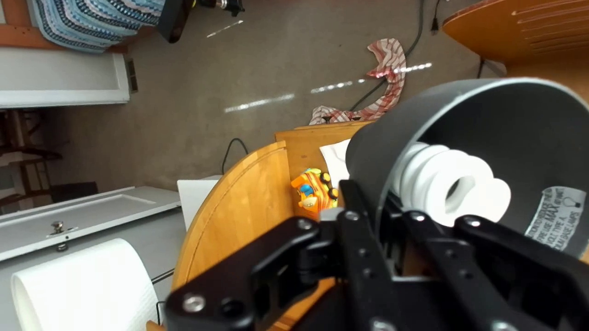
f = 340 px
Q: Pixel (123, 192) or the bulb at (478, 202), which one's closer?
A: The bulb at (478, 202) sits closer.
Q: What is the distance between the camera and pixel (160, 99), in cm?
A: Around 272 centimeters.
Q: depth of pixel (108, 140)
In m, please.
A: It's roughly 3.44 meters from the lens.
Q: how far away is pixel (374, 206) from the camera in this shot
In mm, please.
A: 142 millimeters from the camera.
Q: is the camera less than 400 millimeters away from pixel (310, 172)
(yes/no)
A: no
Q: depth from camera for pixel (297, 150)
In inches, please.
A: About 35 inches.
